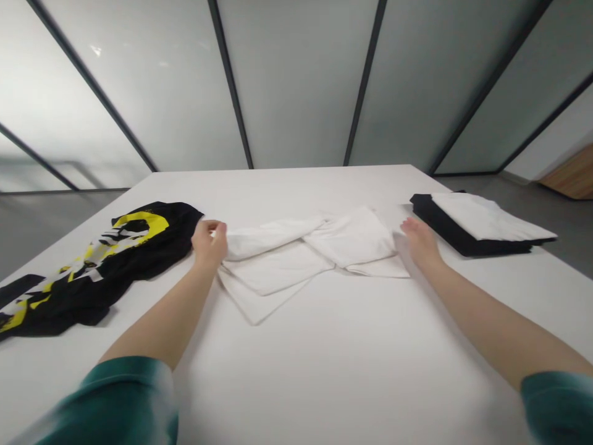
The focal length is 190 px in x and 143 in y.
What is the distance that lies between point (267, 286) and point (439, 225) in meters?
0.49

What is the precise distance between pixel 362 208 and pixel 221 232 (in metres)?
0.40

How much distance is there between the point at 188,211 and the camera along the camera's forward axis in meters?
0.60

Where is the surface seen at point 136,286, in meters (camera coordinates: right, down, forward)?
(-0.332, 0.177, 0.390)

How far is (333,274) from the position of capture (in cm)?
39.9

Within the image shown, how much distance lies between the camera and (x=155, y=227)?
0.55m

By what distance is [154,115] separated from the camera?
1.47 metres

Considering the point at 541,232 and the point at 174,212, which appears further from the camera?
the point at 174,212

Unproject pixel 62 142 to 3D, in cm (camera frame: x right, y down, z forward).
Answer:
(-220.6, -99.7, 176.4)

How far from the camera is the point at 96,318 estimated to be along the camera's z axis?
32.6 cm

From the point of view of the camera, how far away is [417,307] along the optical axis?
0.35 meters

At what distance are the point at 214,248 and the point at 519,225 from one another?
2.194 feet

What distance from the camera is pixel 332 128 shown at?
1732mm

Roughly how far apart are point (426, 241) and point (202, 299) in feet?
1.49

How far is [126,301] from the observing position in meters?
0.36

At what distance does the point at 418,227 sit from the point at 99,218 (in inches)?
35.49

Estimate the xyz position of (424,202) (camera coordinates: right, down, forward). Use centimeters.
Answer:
(37.3, -7.9, 56.9)

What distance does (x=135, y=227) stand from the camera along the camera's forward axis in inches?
20.83

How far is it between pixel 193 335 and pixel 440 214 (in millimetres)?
650
